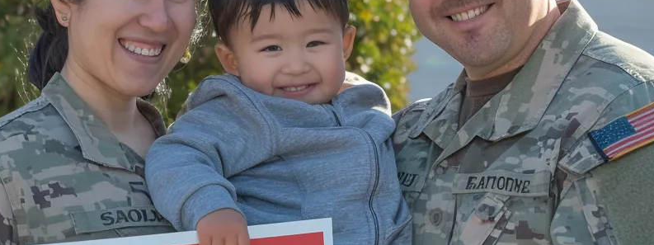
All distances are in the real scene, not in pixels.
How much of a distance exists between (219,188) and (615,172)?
683 millimetres

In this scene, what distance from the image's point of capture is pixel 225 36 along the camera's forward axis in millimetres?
2530

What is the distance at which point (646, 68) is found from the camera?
2.10m

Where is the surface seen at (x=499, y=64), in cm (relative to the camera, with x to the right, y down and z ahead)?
(35, -12, 233)

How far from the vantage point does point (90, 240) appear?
2.00 meters

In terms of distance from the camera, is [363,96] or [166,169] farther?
[363,96]

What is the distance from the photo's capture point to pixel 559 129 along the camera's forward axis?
2.07m

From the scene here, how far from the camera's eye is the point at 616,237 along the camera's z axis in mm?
1872

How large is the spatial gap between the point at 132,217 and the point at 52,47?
0.52m

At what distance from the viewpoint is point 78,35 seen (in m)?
2.25

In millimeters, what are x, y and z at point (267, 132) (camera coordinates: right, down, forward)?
(-121, 20, 2317)

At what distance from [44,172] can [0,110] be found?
3696 millimetres

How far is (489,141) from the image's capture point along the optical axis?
2201mm

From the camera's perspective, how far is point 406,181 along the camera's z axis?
2392 mm

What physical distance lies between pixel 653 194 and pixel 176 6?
986 millimetres

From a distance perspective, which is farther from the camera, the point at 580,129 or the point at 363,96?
the point at 363,96

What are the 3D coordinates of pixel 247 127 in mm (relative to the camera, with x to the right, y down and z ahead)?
(-164, 10, 2342)

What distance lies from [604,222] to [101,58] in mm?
994

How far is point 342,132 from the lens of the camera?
2.35 m

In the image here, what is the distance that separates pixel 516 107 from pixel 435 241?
30cm
